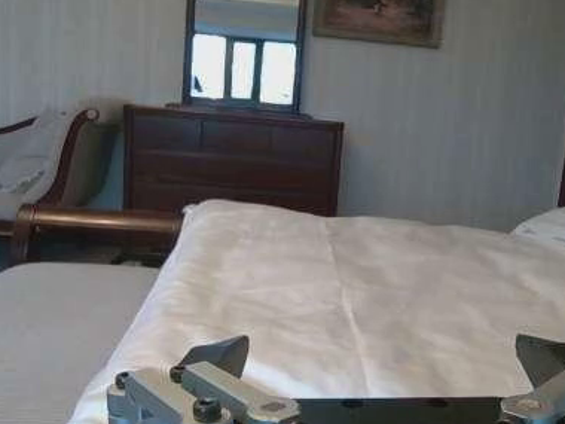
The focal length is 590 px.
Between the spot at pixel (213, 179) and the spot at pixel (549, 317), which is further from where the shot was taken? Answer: The spot at pixel (213, 179)
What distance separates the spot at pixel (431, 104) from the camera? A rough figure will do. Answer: 3.6 m
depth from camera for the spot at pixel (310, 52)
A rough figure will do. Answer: 3.6 m
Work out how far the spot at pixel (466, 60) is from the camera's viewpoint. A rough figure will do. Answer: 3.6 m
